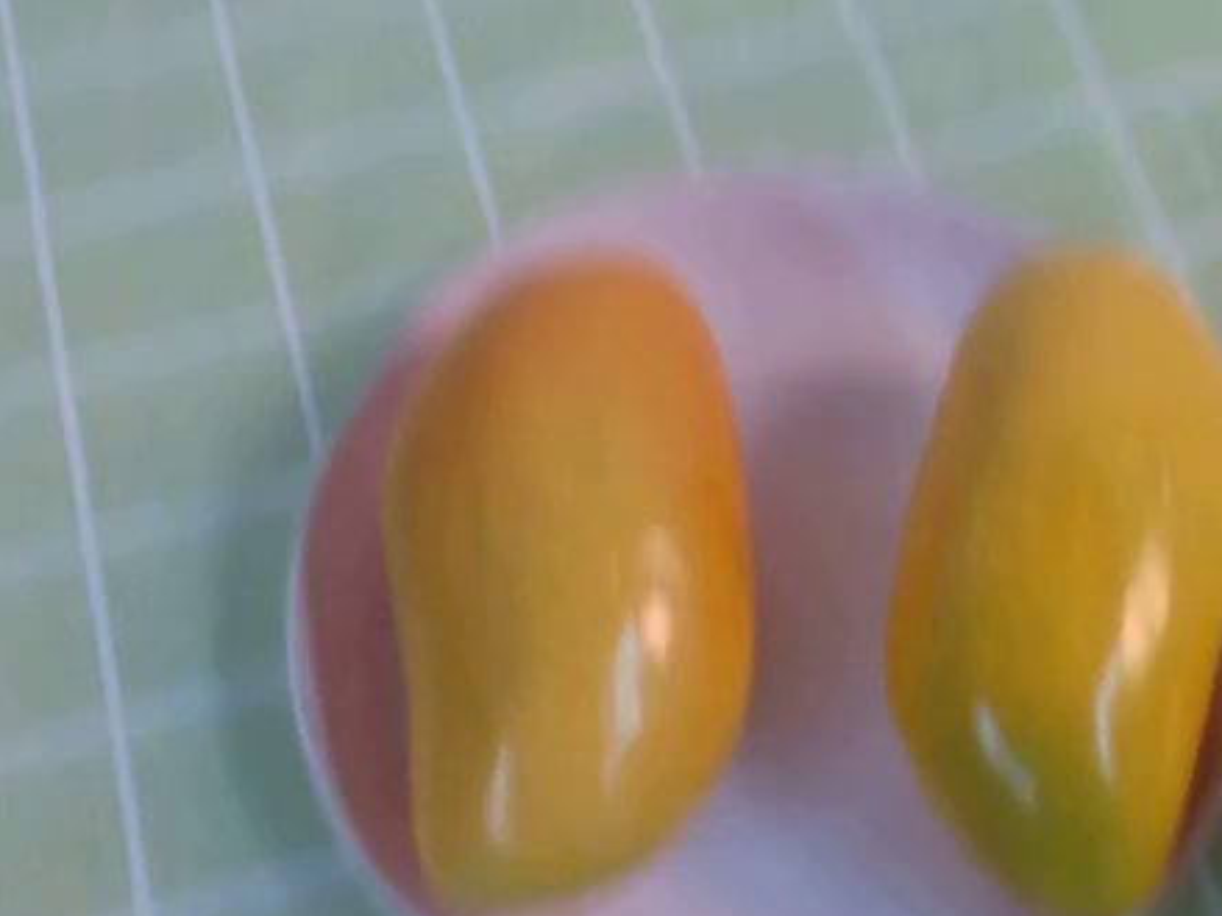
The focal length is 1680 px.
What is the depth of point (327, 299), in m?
0.370
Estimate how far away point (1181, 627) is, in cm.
28.0
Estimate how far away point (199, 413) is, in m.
0.358
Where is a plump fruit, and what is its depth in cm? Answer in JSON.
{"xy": [566, 502], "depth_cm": 28.0}
